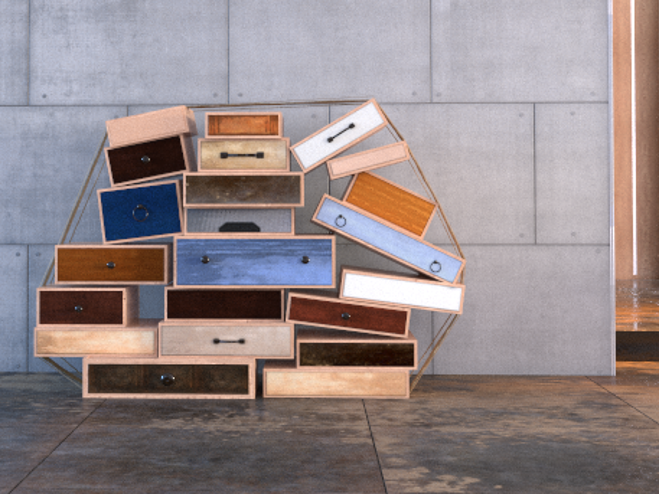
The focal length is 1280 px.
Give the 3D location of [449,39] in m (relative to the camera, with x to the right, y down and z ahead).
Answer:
(0.59, -1.02, 6.30)

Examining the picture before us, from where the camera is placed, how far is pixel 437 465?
4194 millimetres

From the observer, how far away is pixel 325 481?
155 inches

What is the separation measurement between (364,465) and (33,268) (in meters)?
2.72

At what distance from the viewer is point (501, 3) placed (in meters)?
6.29

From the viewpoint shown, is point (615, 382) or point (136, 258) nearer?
point (136, 258)

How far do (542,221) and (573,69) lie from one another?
76cm

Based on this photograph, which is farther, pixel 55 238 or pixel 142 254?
pixel 55 238

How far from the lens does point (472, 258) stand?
6.34 metres

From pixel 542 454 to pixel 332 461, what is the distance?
72 cm

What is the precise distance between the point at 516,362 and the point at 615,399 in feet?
2.68

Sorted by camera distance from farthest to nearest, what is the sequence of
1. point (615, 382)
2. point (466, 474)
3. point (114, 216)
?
point (615, 382) > point (114, 216) > point (466, 474)

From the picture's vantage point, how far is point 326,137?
553 centimetres

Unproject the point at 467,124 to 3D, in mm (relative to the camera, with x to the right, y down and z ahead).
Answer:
(677, -604, 6314)

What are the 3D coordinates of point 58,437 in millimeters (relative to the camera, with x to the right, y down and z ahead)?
(-981, 688, 4613)

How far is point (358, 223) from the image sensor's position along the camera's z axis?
559cm

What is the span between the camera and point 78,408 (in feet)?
17.2

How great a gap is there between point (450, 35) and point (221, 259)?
5.55 feet

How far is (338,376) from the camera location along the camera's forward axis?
5.59 meters

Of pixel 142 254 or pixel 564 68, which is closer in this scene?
pixel 142 254

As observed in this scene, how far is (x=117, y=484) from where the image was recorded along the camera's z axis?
386 centimetres

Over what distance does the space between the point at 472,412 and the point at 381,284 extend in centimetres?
71

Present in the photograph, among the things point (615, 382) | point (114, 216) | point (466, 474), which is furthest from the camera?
point (615, 382)
